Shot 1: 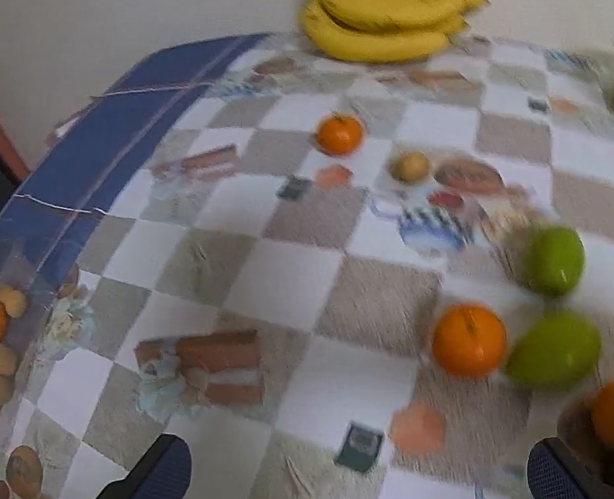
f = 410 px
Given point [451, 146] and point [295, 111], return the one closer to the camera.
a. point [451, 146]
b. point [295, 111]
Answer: a
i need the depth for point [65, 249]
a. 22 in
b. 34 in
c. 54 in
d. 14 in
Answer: d
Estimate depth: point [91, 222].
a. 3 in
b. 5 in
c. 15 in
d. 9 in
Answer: c
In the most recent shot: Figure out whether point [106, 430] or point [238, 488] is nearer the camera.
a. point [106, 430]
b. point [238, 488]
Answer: b
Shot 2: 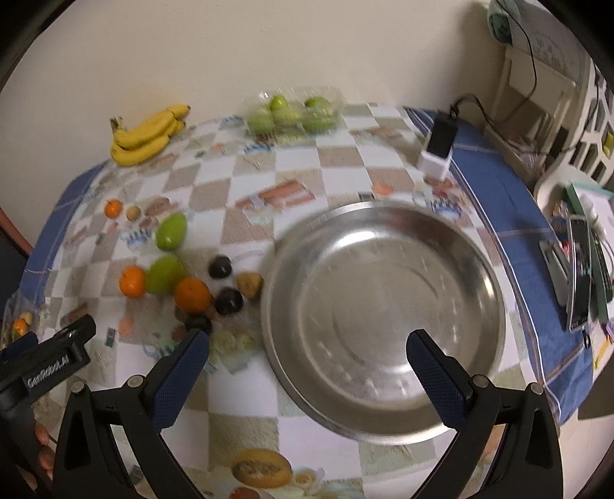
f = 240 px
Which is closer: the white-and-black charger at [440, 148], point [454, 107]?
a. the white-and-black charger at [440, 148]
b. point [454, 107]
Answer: b
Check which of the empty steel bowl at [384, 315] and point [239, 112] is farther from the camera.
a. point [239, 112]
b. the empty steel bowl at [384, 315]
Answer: a
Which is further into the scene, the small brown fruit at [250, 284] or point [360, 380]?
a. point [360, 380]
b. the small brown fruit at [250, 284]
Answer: b
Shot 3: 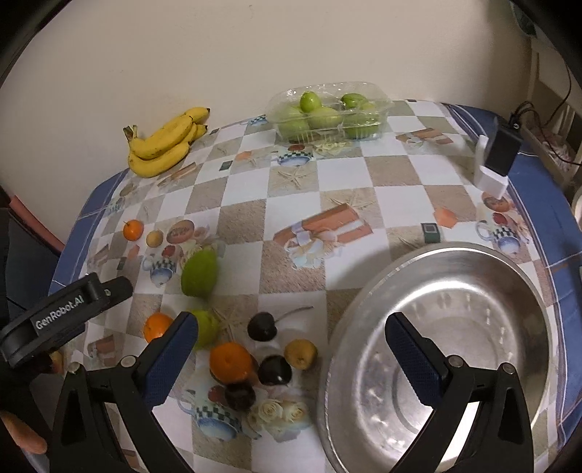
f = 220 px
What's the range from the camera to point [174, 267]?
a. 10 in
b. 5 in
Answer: a
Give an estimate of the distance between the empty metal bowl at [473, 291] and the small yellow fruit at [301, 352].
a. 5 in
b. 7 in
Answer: b
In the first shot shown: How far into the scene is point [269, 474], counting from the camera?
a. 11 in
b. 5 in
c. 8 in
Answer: c
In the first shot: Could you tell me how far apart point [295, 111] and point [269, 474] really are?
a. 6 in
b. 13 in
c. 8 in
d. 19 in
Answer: b
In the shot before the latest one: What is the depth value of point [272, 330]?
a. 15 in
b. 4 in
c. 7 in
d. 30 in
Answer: c
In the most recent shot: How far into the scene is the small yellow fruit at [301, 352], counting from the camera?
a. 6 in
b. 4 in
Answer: a
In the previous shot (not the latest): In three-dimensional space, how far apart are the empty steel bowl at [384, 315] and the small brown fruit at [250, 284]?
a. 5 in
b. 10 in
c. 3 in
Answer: a
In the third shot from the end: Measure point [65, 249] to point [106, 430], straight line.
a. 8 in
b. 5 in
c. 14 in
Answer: a
